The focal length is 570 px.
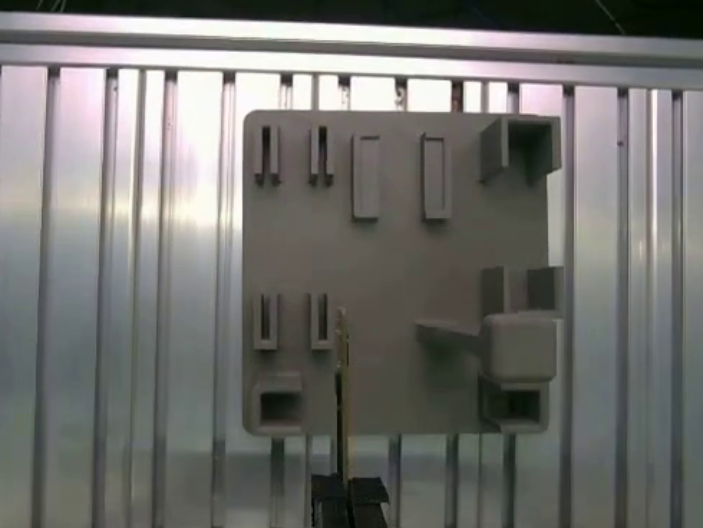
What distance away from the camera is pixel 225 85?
39.3 centimetres

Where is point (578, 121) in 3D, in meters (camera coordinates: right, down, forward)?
(0.160, -0.100, 0.416)

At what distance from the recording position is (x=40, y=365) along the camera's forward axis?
36.3 centimetres

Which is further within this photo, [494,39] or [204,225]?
[494,39]

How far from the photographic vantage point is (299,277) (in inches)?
14.91

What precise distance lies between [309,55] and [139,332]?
22.3 cm

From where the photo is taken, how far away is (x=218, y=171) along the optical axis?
38.5 centimetres

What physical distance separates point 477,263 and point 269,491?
20.8cm

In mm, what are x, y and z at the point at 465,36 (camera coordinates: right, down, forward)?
(79, -160, 411)

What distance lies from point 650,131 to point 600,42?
7.3 cm

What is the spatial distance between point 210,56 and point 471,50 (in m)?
0.183

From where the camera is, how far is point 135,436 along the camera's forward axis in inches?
14.44

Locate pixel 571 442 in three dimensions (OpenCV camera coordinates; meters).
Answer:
(0.151, 0.124, 0.398)

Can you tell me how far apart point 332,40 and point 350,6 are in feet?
3.130

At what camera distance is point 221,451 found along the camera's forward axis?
37.2 centimetres

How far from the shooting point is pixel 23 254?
0.366m

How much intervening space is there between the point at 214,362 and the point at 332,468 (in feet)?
0.350

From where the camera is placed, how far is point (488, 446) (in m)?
0.392

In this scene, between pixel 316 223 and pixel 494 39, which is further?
pixel 494 39

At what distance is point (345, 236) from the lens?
384mm

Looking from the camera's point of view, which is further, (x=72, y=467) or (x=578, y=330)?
(x=578, y=330)
